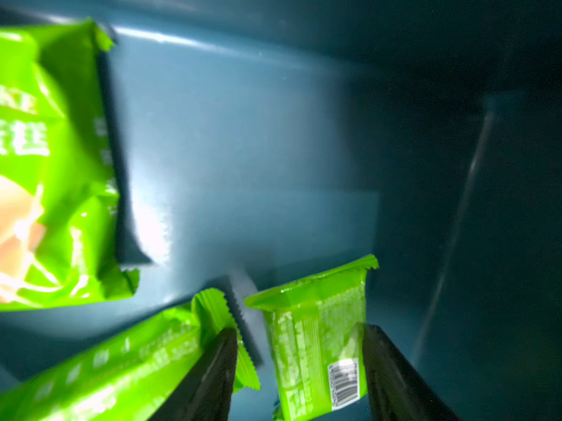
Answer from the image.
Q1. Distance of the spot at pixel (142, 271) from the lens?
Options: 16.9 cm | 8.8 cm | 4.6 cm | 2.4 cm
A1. 8.8 cm

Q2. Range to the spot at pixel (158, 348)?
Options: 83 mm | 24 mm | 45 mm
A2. 83 mm

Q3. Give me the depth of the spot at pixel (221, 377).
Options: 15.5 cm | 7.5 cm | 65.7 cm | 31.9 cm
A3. 7.5 cm

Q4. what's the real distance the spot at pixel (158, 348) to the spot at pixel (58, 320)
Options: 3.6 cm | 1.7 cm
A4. 3.6 cm

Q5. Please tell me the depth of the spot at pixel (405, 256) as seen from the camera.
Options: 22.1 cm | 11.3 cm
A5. 11.3 cm

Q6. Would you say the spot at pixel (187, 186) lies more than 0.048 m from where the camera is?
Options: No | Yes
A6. Yes

